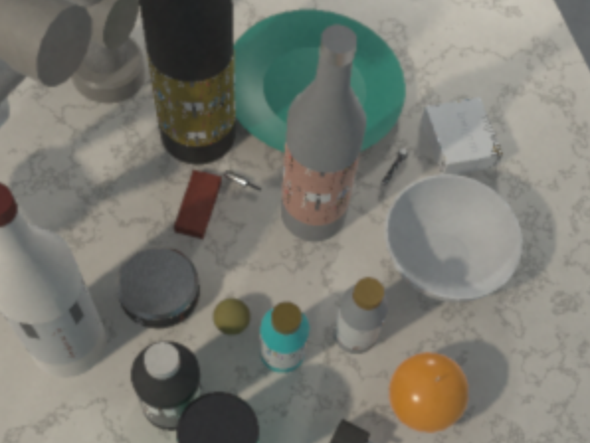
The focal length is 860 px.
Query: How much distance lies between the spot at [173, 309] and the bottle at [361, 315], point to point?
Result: about 199 mm
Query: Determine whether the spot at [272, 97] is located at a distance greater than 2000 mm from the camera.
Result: no
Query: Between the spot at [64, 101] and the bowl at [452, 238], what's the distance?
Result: about 484 mm
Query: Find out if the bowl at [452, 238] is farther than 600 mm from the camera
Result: yes
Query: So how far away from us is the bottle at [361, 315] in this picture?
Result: about 841 mm
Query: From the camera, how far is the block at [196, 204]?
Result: about 978 mm
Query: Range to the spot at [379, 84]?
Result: about 1082 mm
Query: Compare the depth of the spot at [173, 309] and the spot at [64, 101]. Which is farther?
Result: the spot at [64, 101]
